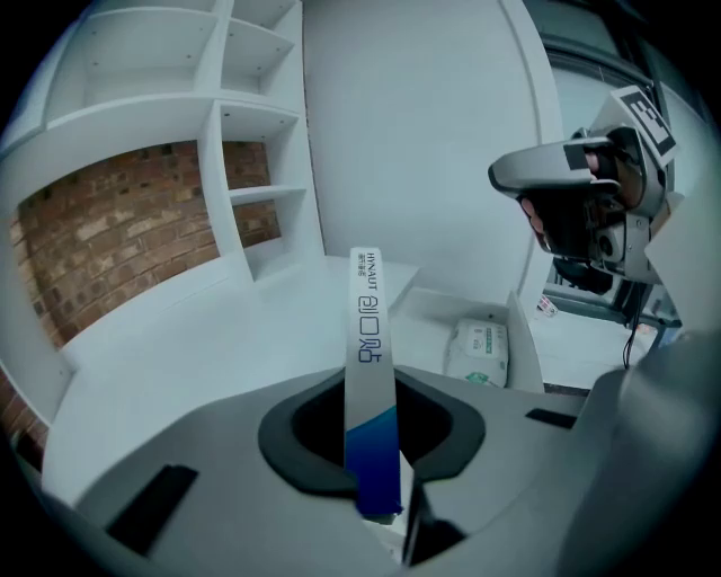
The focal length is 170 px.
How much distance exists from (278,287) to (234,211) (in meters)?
0.442

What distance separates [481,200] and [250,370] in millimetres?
837

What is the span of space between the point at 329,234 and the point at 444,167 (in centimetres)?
69.7

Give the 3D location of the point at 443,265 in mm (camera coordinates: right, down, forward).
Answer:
(371, -98, 732)

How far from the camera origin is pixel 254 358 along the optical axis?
21.3 cm

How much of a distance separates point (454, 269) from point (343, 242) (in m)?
0.613

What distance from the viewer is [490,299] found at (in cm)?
67.2

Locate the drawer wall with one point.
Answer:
(519, 333)

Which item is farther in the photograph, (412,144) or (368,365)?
(412,144)

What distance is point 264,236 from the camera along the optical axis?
26.77 inches

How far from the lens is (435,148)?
53.3 cm

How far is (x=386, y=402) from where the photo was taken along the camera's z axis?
7.5cm

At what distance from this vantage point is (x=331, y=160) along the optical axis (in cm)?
76.3

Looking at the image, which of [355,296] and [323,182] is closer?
[355,296]

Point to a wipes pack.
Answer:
(481, 352)

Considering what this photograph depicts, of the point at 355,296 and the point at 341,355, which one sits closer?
the point at 355,296

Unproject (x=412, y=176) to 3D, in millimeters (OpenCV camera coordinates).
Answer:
(214, -468, 630)

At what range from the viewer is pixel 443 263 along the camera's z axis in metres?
0.728

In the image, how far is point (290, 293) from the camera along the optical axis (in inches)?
14.88

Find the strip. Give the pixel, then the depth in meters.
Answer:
(368,337), 0.095 meters
